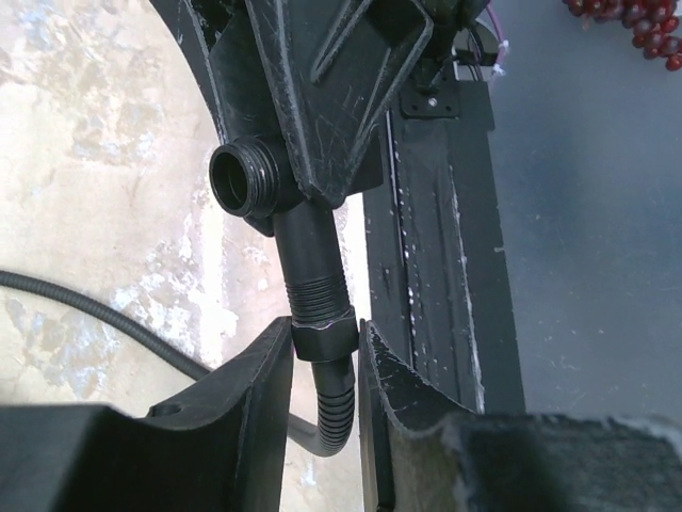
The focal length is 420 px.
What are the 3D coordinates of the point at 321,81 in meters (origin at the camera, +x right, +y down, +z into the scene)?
(-0.008, -0.051, 0.119)

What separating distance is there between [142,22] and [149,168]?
0.18 m

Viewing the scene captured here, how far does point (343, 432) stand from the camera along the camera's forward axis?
0.15 m

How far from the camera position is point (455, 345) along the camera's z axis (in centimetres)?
42.2

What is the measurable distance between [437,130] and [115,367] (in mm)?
412

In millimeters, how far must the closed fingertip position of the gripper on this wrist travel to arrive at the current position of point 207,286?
285

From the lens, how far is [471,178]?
1.533 feet

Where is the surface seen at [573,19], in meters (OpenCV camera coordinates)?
(0.301, -0.319, 0.547)

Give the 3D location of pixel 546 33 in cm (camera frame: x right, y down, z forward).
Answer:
(25.8, -29.3, 53.4)

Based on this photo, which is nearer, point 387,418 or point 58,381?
point 387,418

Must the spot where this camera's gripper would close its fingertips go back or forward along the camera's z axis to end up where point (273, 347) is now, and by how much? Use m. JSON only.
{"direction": "back", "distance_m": 0.036}

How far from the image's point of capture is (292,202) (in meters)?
0.12

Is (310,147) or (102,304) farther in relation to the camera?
(102,304)

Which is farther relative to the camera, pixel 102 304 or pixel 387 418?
pixel 102 304

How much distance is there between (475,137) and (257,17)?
412 mm

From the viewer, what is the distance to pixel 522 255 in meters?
0.45

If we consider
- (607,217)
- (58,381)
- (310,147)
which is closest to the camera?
(310,147)

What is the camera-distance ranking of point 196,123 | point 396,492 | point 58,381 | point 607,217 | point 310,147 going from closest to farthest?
point 396,492 < point 310,147 < point 58,381 < point 196,123 < point 607,217

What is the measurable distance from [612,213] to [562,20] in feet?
0.89

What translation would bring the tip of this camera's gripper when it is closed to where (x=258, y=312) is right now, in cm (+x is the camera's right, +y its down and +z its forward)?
(-7.9, 2.7, 25.7)

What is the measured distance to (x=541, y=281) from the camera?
1.477 feet

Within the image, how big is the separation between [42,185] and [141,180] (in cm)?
9.2

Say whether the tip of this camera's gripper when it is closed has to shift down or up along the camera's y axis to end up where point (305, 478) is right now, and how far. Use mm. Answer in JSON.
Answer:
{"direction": "down", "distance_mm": 175}

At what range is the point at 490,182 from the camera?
0.47 meters

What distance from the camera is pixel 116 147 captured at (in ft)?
1.38

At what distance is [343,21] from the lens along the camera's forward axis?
12.7 centimetres

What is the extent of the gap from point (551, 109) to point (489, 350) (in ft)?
1.01
